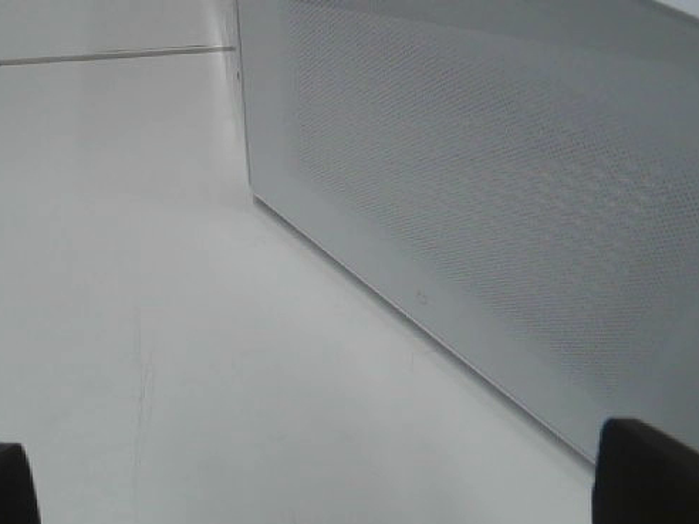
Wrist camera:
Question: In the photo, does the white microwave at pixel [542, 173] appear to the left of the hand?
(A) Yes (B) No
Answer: (B) No

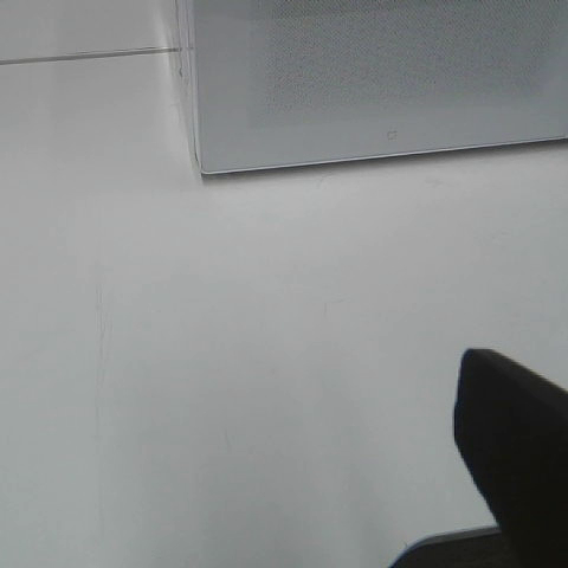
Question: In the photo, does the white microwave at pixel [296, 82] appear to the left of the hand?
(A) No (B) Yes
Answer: (A) No

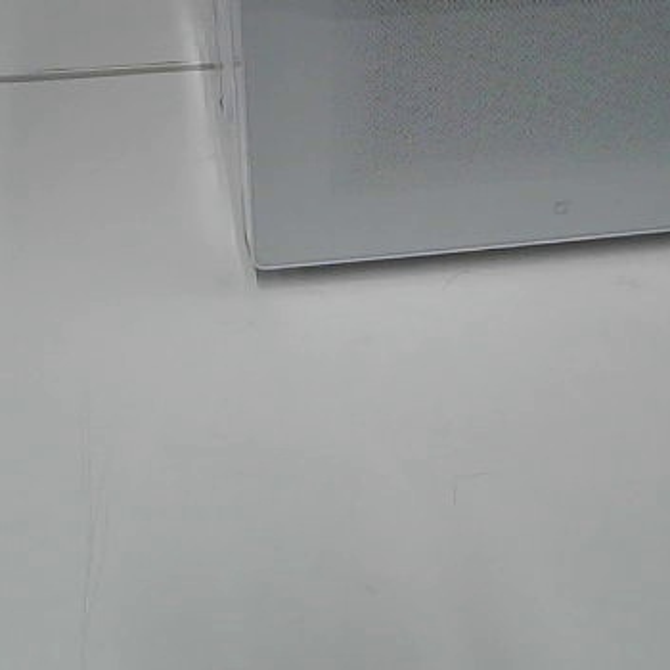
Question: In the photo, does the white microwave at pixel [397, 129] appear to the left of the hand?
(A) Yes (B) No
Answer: (B) No

